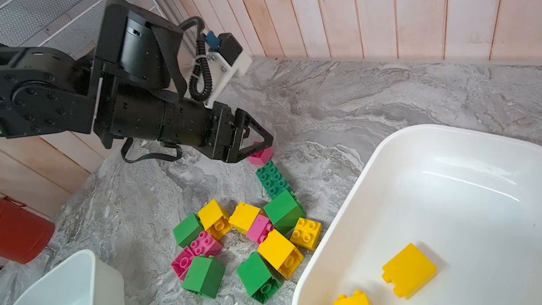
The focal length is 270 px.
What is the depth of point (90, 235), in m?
0.528
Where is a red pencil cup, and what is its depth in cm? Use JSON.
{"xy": [10, 232], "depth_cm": 52.6}
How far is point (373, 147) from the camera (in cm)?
38.1
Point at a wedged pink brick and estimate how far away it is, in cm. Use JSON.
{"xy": [205, 246], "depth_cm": 37.4}
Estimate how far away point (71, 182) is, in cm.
71.9
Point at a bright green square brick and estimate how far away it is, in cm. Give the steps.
Position in the image: (261, 279)
Edge pixels: (242, 262), (273, 294)
Apparent size = √((273 − 242)² + (294 − 262)²) = 45 px
True size ≈ 5.1 cm
Distance from the camera = focal length × true size ÷ apparent size = 270 × 5.1 ÷ 45 = 30.6 cm
